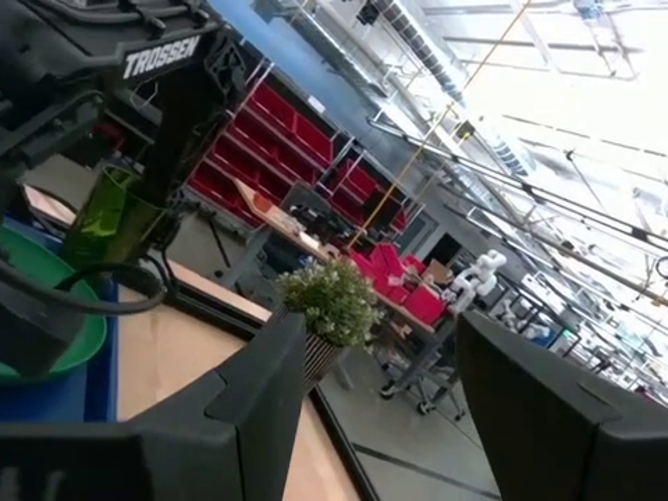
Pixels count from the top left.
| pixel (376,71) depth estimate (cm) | 512.2 |
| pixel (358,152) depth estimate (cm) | 514.9 |
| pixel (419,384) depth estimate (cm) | 424.5 |
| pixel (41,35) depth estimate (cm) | 20.8 |
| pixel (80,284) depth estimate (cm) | 50.5 |
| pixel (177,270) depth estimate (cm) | 80.8 |
